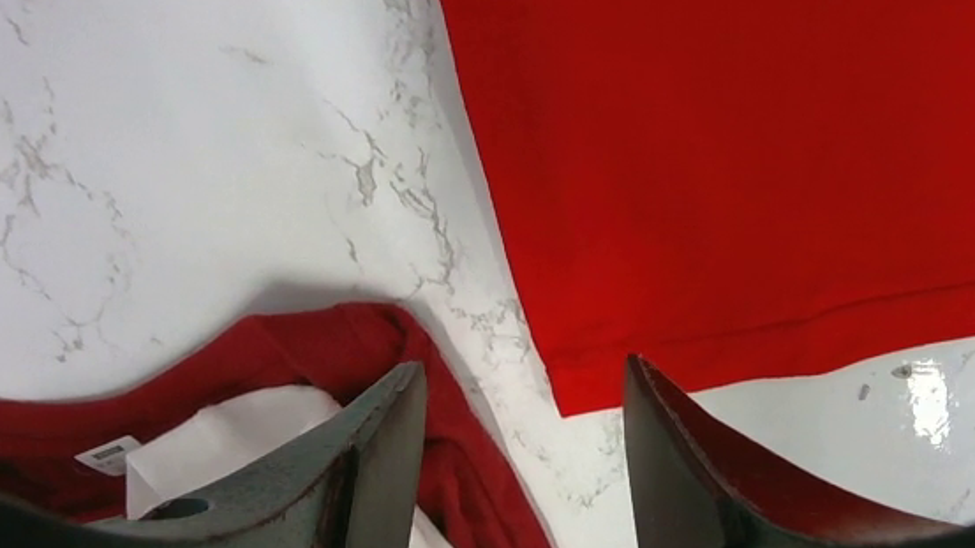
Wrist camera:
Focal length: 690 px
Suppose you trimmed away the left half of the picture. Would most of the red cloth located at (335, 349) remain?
No

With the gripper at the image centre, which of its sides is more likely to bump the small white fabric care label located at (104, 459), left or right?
Left

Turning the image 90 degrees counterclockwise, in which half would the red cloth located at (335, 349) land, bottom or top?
Bottom

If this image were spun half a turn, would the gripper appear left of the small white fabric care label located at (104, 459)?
Yes

